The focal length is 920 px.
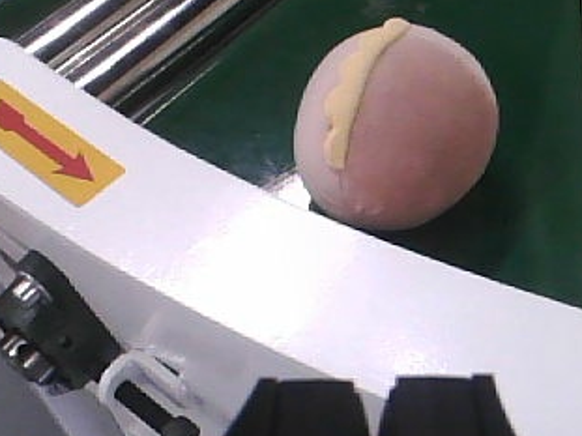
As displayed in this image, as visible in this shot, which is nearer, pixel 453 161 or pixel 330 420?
pixel 330 420

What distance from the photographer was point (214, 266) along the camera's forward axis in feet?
1.133

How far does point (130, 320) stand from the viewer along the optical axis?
15.46 inches

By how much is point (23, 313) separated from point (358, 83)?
0.587 feet

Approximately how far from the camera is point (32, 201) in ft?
1.235

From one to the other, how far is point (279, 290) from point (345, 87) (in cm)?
8.0

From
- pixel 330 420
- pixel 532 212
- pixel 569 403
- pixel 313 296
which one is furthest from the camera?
pixel 532 212

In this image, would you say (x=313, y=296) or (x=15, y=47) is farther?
(x=15, y=47)

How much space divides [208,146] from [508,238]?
0.490 ft

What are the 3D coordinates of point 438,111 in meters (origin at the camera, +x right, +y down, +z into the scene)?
(0.056, -0.040, 0.347)

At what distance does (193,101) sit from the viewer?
46.3 centimetres

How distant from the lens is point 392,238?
1.287 feet

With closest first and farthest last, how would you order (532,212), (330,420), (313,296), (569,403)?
(330,420)
(569,403)
(313,296)
(532,212)

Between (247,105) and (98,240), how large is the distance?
0.126 m

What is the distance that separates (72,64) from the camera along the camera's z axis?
48.0 centimetres

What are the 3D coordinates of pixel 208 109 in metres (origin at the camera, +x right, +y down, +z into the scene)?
(-0.041, -0.053, 0.459)

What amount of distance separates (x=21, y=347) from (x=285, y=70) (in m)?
0.180

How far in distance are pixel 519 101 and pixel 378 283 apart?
0.482 ft

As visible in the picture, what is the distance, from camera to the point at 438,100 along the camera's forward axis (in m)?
0.347

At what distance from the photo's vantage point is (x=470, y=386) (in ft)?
0.349

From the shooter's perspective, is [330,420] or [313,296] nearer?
[330,420]

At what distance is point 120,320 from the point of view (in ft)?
1.315

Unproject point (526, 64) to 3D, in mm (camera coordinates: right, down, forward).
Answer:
(114, -75, 444)
